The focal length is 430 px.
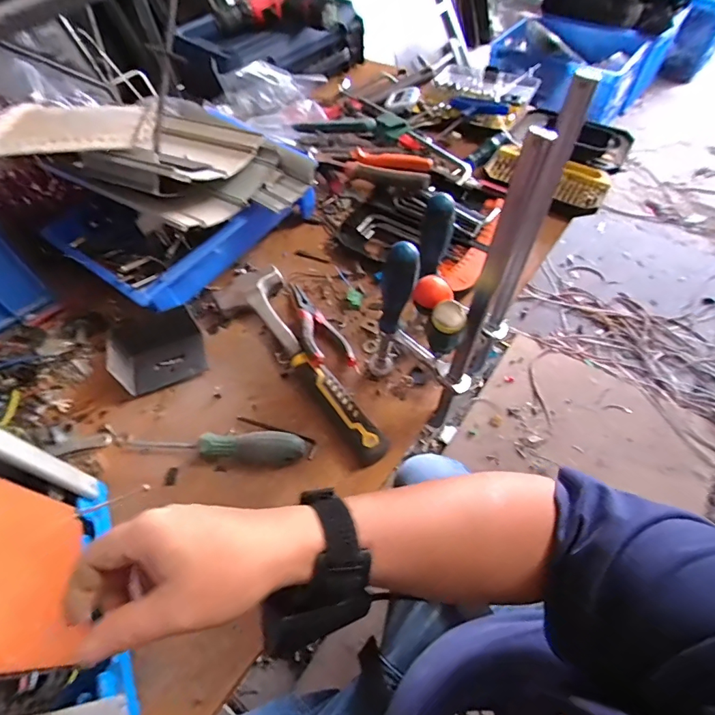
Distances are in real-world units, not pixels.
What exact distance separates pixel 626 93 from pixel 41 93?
203.8cm

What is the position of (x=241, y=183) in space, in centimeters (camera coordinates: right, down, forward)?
(-14.5, -21.8, 53.5)

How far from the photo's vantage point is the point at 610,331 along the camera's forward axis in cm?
128.4

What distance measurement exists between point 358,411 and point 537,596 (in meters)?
0.24

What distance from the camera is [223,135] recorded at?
535 millimetres

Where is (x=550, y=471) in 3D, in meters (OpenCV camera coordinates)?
(0.492, 0.291, 1.085)

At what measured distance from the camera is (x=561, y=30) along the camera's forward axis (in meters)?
1.57

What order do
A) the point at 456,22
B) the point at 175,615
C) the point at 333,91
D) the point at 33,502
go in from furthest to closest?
the point at 456,22 → the point at 333,91 → the point at 33,502 → the point at 175,615

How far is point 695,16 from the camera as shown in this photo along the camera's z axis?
1567 mm

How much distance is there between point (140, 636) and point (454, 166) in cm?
69.8

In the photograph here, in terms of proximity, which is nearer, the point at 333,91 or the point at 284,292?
the point at 284,292

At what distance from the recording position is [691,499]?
101.2 centimetres

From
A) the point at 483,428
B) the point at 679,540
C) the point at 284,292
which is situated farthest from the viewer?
the point at 483,428

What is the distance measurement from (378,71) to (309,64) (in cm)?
17.0

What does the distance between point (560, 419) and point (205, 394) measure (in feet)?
3.16

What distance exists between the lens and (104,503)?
42.2 centimetres

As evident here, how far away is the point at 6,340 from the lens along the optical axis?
21.27 inches

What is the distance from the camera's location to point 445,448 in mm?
1153

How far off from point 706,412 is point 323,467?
1.13 meters

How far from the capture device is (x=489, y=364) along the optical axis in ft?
4.19

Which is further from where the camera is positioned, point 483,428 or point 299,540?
point 483,428

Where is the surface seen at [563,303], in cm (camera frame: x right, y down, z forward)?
(65.4, -17.2, 135.5)
